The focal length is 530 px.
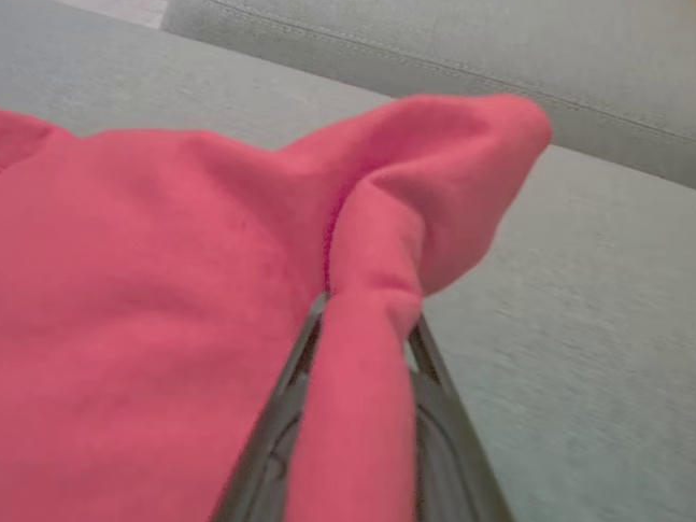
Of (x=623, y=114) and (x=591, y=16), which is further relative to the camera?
(x=591, y=16)

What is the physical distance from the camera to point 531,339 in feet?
0.63

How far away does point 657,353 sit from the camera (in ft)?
0.66

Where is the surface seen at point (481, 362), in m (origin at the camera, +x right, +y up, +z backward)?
(0.046, -0.035, -0.183)

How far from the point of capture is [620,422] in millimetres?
176

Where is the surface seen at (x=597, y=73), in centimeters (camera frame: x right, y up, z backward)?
(20.7, 15.6, -43.5)

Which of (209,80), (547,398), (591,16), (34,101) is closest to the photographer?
(547,398)

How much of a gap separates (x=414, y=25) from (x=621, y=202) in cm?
25.1

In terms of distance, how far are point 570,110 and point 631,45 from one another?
0.10 meters

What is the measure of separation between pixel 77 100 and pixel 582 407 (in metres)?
0.25

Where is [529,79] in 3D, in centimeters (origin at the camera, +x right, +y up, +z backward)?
(14.9, 14.9, -43.1)

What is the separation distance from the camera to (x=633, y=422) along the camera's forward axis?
0.18m

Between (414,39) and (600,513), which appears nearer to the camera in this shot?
(600,513)

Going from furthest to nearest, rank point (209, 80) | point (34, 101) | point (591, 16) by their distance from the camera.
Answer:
1. point (591, 16)
2. point (209, 80)
3. point (34, 101)

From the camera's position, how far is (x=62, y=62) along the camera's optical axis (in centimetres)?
27.6

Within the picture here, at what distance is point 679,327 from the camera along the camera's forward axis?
21.2 centimetres

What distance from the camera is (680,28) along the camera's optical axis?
1.688 ft

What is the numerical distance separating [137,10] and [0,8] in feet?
2.87

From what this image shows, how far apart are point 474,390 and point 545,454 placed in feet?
0.10

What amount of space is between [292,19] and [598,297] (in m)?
0.35

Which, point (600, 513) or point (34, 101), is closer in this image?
point (600, 513)

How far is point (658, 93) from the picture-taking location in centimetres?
43.7

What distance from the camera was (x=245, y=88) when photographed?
0.951 feet
